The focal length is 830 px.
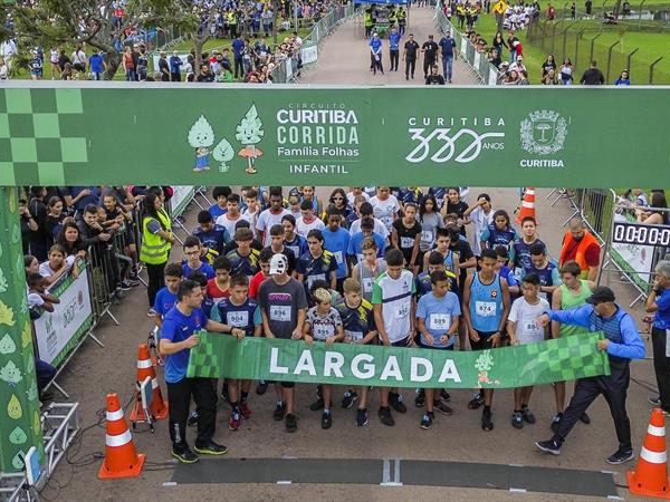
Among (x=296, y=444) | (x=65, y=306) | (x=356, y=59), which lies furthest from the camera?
(x=356, y=59)

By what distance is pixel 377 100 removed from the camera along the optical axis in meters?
6.75

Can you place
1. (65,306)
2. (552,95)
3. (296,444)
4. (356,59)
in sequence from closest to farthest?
(552,95), (296,444), (65,306), (356,59)

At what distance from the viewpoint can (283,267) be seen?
8.62 metres

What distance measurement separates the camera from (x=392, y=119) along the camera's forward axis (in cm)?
677

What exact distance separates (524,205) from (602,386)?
7.61m

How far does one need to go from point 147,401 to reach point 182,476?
1.24m

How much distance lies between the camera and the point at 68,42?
72.9ft

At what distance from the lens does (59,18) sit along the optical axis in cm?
2165

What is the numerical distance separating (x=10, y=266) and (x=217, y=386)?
334cm

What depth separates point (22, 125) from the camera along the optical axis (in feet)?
22.5

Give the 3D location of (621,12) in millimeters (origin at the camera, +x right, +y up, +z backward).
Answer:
(22273, 18542, -63938)

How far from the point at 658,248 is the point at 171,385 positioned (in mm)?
7392

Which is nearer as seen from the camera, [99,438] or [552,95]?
[552,95]

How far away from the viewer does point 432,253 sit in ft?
30.0

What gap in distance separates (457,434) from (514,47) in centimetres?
2591

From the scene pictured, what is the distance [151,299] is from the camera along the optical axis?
12037 millimetres

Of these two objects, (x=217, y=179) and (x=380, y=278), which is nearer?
(x=217, y=179)

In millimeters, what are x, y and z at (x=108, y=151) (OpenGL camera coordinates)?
(-1861, 823, -6908)

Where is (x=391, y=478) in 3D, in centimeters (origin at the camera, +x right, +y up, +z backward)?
(54, -218, -797)

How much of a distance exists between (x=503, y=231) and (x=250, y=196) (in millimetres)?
3835

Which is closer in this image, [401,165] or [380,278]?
[401,165]

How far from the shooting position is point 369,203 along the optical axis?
11522mm
